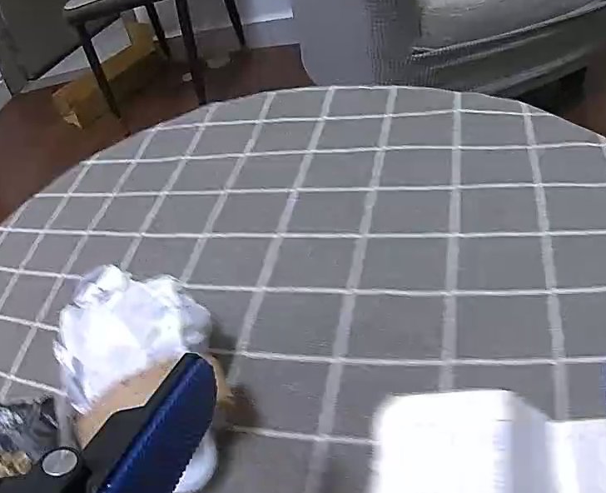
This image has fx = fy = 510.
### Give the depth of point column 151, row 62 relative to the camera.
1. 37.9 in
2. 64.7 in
2. 64.7 in

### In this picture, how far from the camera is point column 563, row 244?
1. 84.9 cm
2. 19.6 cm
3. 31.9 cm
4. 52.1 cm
2. 19.6 cm

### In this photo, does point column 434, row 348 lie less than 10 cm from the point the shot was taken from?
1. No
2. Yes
1. No

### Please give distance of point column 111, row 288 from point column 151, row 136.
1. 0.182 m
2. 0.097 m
1. 0.182 m

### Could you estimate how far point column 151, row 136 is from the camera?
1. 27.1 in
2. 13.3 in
2. 13.3 in

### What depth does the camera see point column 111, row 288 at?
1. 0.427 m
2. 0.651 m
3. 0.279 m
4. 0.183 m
4. 0.183 m

